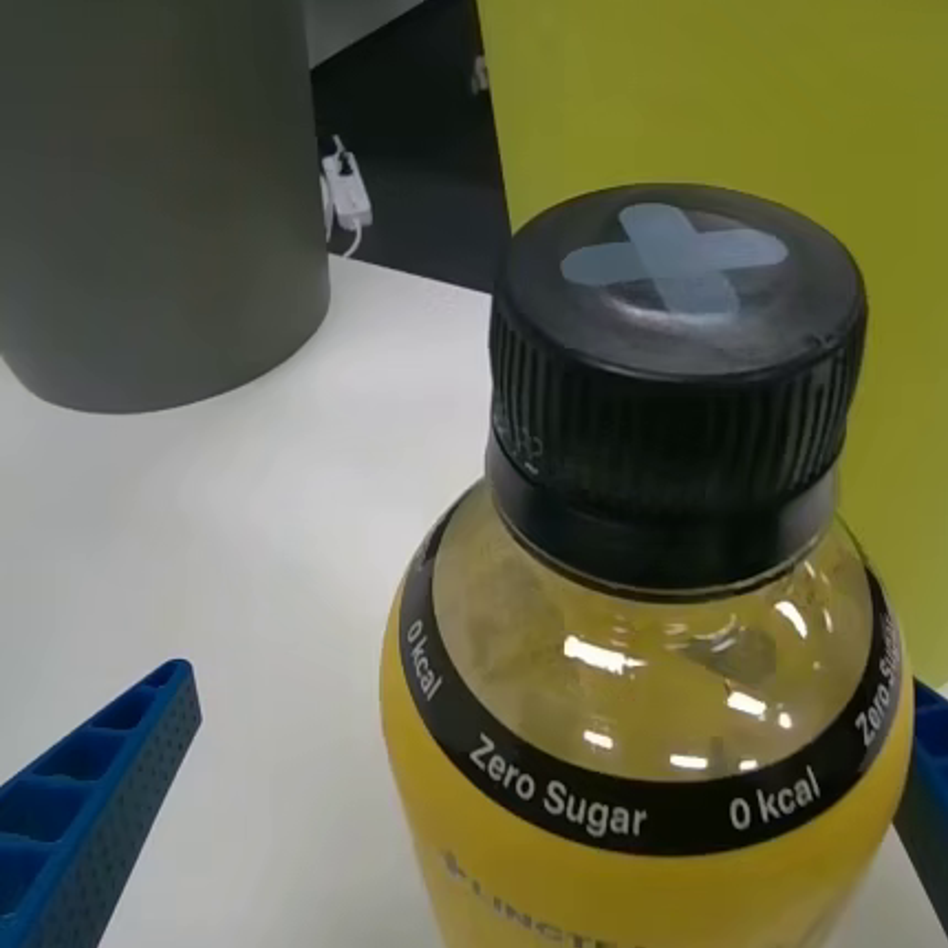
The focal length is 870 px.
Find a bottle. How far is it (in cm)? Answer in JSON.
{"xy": [640, 724], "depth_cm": 8.0}
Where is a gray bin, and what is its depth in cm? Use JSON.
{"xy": [159, 181], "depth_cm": 31.1}
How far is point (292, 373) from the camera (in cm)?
39.5
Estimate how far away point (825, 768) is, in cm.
8.3
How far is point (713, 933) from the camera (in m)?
0.083
